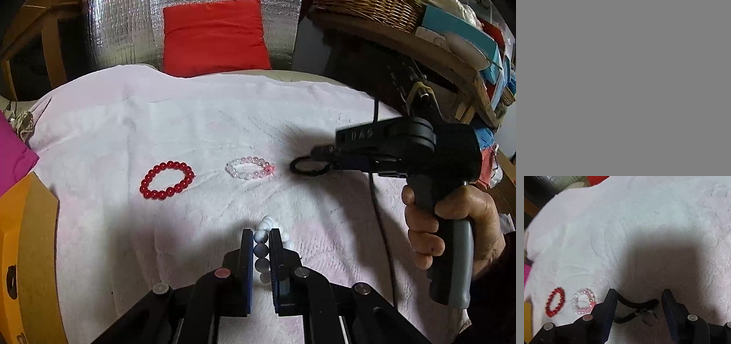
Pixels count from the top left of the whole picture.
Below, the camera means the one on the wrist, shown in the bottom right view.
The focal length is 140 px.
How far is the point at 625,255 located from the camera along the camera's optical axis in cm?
17.4

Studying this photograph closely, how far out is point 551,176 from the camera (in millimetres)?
714

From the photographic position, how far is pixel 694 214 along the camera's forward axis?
139 mm

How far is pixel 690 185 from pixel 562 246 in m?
0.323

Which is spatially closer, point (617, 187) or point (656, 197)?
point (656, 197)

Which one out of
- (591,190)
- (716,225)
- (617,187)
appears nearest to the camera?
(716,225)

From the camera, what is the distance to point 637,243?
6.73 inches

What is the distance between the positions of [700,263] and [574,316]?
18.4 cm

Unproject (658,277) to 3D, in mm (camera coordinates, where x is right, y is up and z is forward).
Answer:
(31, -18, 135)

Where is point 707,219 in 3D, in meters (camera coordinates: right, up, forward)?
(0.089, 0.046, 0.127)

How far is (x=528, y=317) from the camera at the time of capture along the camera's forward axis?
0.935 ft

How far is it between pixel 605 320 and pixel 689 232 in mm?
120

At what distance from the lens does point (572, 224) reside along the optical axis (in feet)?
1.182

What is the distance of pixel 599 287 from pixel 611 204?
0.571 ft

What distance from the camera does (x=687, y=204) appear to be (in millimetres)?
151

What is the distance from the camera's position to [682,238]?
0.136m

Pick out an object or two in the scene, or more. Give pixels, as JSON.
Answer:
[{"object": "red bracelet", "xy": [548, 305]}, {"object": "pink bracelet", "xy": [591, 297]}]

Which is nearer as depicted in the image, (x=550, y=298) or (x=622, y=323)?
(x=622, y=323)
